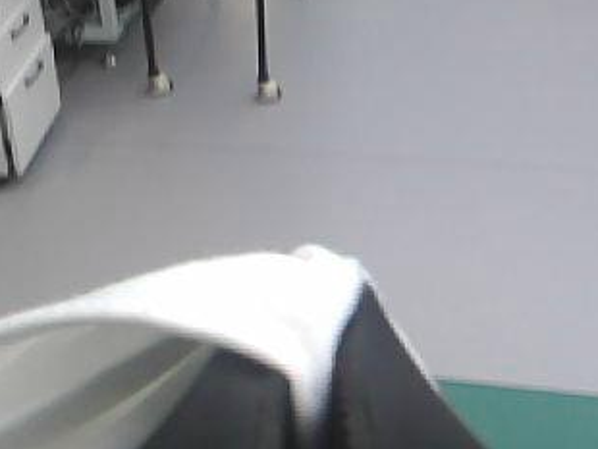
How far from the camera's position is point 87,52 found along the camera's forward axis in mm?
3237

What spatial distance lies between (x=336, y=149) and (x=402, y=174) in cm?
22.2

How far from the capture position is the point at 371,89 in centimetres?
297.3

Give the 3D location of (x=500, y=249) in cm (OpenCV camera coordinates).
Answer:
(48.1, 5.8, 230.2)

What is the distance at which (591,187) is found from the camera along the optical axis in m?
2.511

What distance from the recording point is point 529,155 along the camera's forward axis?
104.17 inches

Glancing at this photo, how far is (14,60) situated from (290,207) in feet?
2.719

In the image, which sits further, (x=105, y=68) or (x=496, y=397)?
(x=105, y=68)

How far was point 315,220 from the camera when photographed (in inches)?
94.93

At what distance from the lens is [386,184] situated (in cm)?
254.1

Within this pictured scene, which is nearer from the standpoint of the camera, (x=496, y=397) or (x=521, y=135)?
(x=496, y=397)

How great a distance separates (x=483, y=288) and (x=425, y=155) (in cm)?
57.8

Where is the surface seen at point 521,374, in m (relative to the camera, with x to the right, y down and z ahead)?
(0.445, 0.296, 1.968)

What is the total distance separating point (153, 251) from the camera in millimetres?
2326

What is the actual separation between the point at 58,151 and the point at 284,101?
695 millimetres

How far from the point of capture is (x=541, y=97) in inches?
115.10

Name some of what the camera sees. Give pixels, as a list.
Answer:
- T-shirt (14, 413)

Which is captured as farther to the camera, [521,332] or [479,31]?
[479,31]
